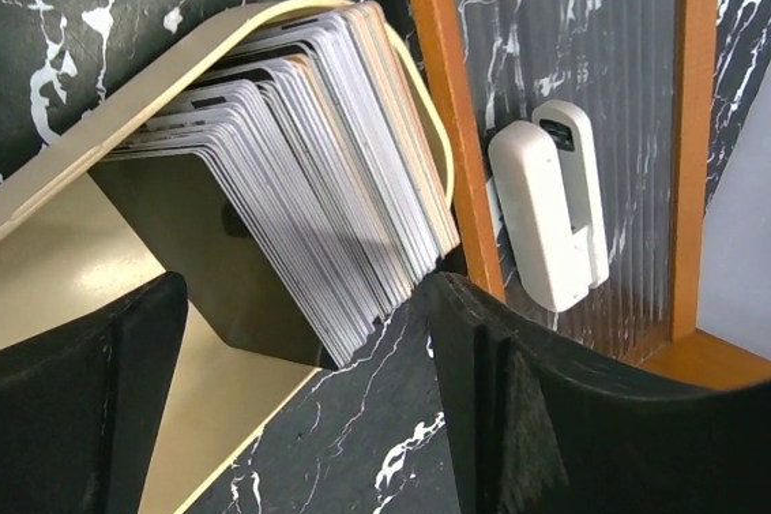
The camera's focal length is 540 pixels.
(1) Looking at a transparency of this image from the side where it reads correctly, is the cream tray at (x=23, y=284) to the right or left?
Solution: left
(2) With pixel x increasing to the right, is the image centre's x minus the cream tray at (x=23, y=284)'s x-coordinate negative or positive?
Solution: positive
